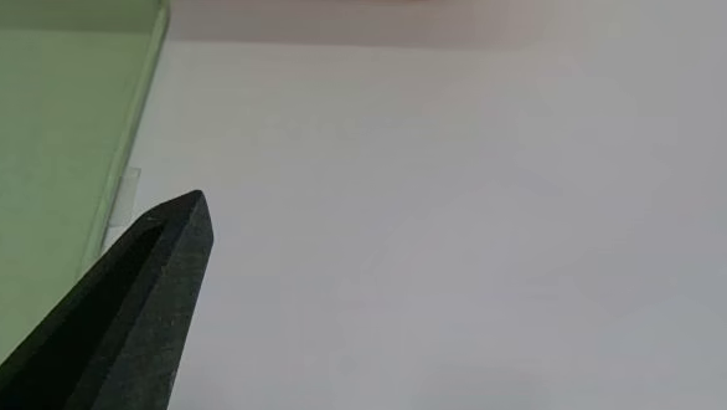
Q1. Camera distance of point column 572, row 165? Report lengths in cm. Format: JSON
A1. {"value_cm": 35}

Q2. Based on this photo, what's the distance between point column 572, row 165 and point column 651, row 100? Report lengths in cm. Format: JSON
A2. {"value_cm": 6}

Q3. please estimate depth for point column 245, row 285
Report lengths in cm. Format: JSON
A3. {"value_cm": 30}

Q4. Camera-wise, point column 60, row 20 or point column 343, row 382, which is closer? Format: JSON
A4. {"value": "point column 343, row 382"}

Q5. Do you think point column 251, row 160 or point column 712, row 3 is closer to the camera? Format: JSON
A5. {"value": "point column 251, row 160"}

